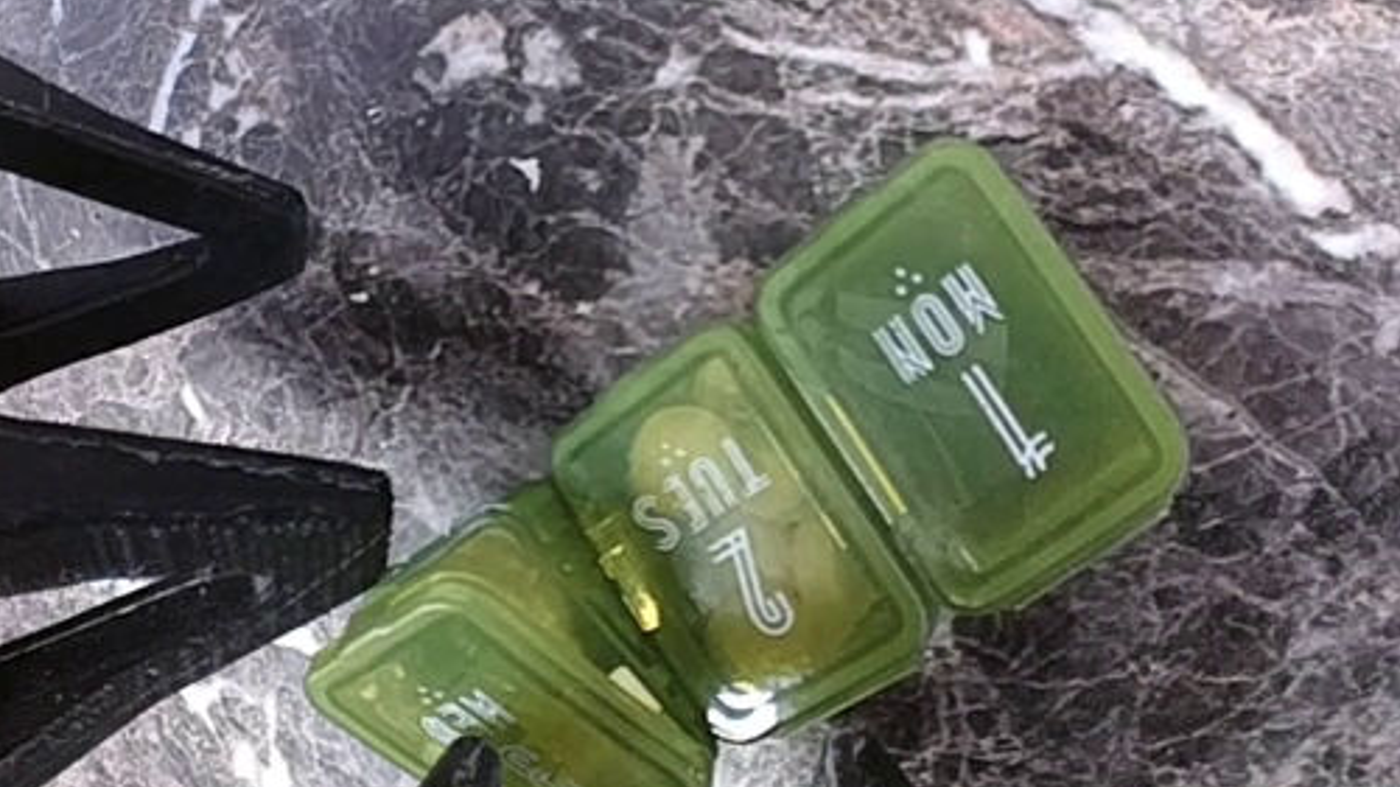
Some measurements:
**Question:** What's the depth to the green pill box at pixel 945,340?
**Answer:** 9 cm

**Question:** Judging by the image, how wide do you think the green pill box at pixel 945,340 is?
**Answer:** 3 cm

